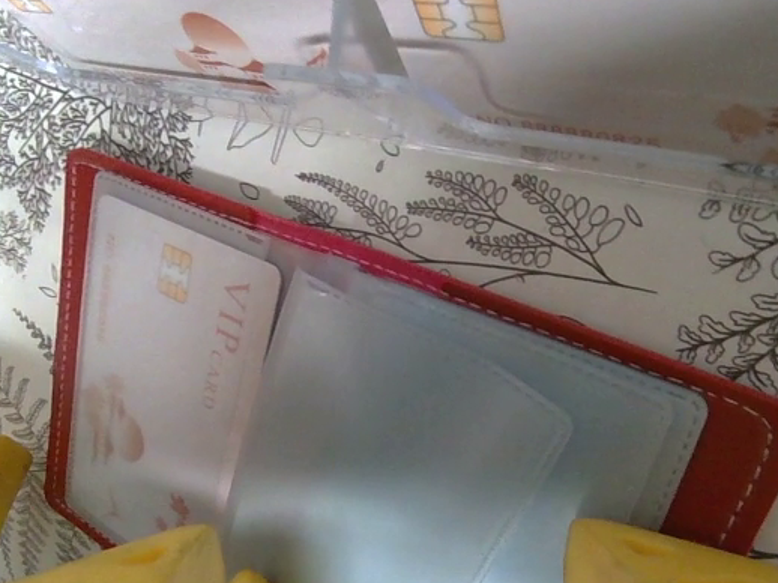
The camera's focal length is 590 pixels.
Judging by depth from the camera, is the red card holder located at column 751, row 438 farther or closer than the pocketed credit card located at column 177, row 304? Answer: closer
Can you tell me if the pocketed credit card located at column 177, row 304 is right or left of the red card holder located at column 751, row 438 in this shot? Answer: left
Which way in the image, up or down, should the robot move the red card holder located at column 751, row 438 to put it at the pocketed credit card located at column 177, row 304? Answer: up
